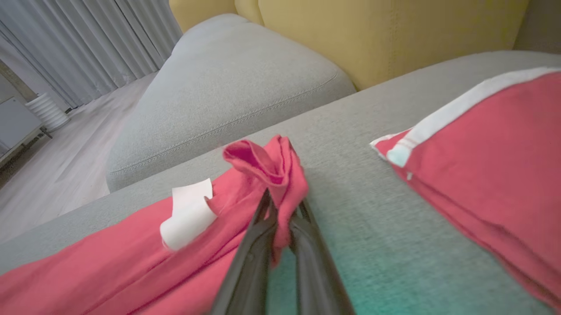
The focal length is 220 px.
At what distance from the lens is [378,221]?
130 mm

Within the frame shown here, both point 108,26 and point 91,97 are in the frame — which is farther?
point 91,97

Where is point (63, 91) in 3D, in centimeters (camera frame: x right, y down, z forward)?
(-292.3, -113.2, 277.6)

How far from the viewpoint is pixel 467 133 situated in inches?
4.75

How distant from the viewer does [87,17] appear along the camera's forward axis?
2.423 meters

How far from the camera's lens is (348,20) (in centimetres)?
39.7

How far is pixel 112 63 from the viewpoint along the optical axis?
2.770 metres

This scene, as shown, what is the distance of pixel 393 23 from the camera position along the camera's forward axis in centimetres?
33.2

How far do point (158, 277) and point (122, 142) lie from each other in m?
0.454

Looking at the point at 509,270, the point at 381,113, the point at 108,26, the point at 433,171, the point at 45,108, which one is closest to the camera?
the point at 509,270

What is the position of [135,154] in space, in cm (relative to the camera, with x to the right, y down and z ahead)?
(-27.6, -4.0, 40.5)

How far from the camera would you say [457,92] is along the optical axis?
209 mm

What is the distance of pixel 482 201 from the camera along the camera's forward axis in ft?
0.345

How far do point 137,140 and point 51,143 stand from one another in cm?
252.0

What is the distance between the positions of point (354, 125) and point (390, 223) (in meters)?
0.115

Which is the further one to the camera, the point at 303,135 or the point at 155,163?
the point at 155,163

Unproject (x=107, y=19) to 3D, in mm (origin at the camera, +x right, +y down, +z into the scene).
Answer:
(-2095, -1882, 2492)

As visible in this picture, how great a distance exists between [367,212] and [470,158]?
63 millimetres

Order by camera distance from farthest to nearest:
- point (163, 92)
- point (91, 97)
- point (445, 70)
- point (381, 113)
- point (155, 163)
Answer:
point (91, 97)
point (163, 92)
point (155, 163)
point (445, 70)
point (381, 113)

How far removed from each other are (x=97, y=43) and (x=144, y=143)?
11.131ft

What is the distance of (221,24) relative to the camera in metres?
1.364

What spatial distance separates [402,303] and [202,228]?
100 millimetres

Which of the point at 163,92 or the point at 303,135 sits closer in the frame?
the point at 303,135
